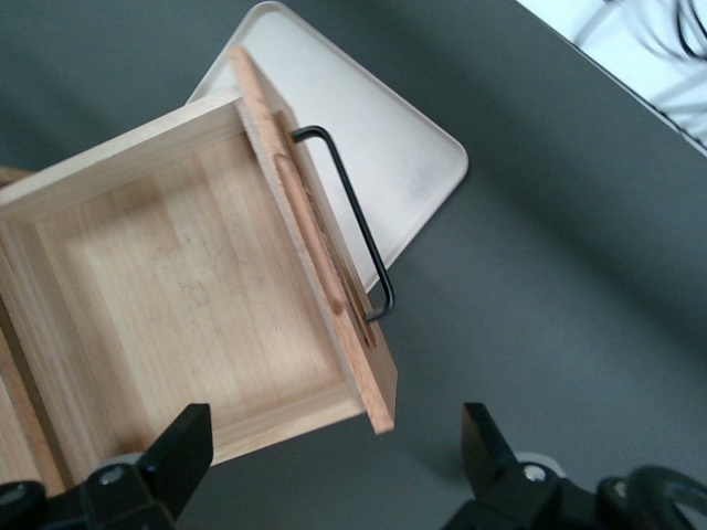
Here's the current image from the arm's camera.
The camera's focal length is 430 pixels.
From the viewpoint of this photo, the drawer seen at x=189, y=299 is 17 inches away.
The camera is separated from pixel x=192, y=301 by 17 inches.
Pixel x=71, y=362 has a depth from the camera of 15 inches.
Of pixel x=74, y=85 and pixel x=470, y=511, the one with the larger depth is pixel x=74, y=85.
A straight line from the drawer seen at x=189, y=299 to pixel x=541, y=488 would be 15 inches long.
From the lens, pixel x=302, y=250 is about 12 inches away.
